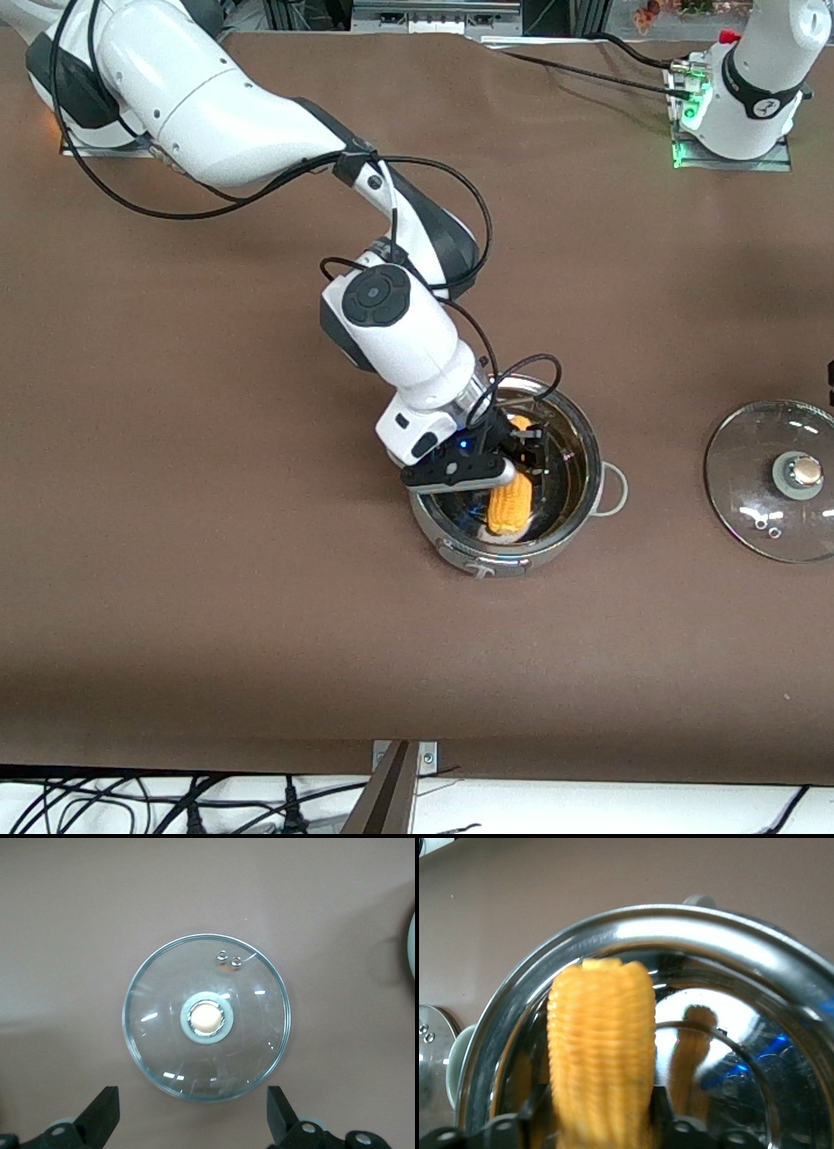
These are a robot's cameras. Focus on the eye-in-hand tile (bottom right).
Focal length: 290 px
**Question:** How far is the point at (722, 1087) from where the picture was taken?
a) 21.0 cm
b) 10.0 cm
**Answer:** a

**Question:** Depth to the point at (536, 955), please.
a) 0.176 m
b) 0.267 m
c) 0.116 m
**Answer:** a

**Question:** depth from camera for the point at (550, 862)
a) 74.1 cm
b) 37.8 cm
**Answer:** b

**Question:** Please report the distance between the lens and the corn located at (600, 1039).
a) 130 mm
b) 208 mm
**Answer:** a

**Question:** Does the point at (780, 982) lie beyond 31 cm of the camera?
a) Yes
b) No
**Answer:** b

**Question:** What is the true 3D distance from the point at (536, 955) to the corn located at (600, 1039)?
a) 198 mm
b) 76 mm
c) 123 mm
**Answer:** b

